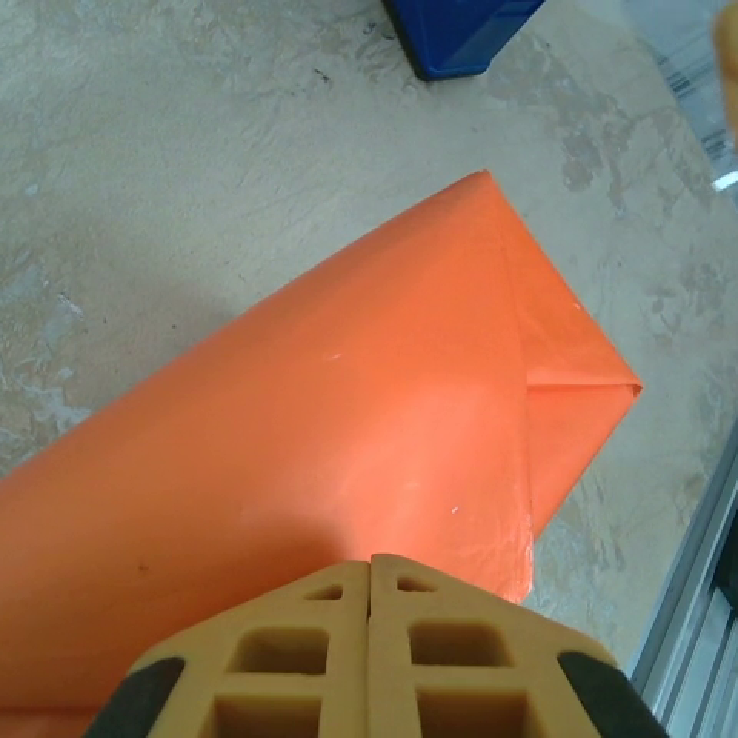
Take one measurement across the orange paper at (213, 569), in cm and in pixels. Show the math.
Real size ≈ 13.1 cm
Edge pixels: (6, 710), (588, 316)
Size in pixels = √((588 − 6)² + (710 − 316)²) = 703 px
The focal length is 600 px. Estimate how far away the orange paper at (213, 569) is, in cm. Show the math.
Distance from the camera = focal length × real size / size in pixels = 600 × 13.1 / 703 = 11.2 cm
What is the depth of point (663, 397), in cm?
43.2
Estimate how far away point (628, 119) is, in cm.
48.7
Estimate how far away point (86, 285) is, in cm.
22.9
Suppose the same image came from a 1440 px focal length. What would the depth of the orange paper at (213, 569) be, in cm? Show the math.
Distance from the camera = focal length × real size / size in pixels = 1440 × 13.1 / 703 = 26.8 cm
